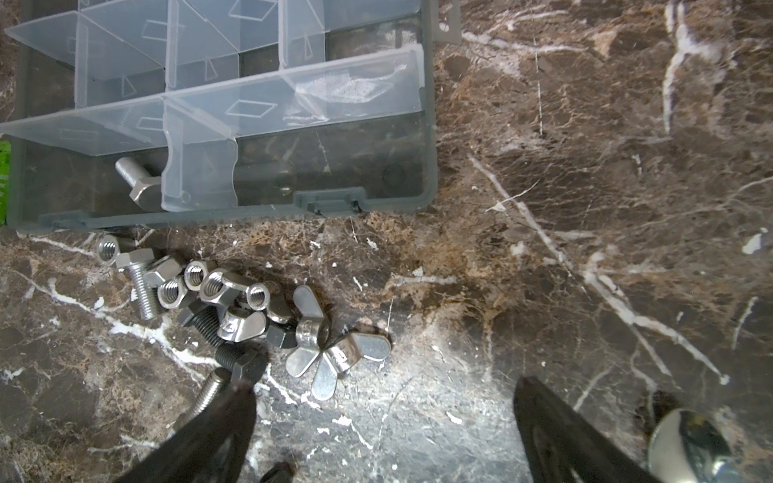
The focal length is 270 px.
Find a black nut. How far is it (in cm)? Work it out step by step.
Location: (280, 333)
Endpoints: (265, 333), (295, 336)
Apparent size = √((295 − 265)² + (336 − 333)²) = 30 px
Physical size ≈ 1.9 cm
Distance from the camera = focal length × physical size / apparent size = 270 × 1.9 / 30 = 17.1 cm
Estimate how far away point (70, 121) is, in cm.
18.2
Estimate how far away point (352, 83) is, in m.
0.152
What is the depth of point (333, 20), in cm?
19.1
